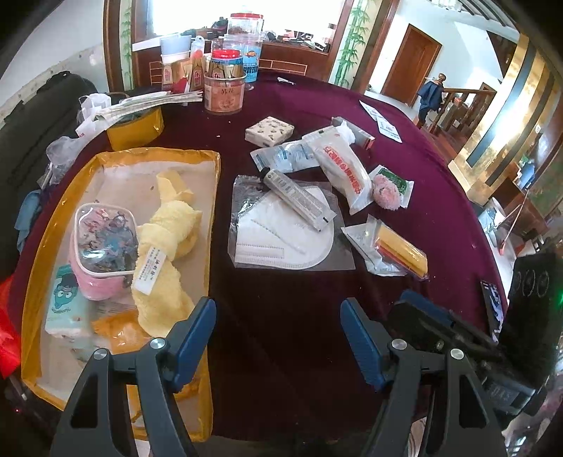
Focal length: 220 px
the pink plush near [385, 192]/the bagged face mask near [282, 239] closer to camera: the bagged face mask
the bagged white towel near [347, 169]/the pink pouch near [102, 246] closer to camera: the pink pouch
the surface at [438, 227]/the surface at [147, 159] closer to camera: the surface at [147, 159]
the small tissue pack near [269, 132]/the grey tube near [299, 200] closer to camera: the grey tube
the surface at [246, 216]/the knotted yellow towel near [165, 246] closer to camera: the knotted yellow towel near [165, 246]
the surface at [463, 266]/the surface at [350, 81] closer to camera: the surface at [463, 266]
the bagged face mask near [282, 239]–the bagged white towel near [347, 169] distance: 14 cm
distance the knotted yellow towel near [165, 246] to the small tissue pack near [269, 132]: 25 cm
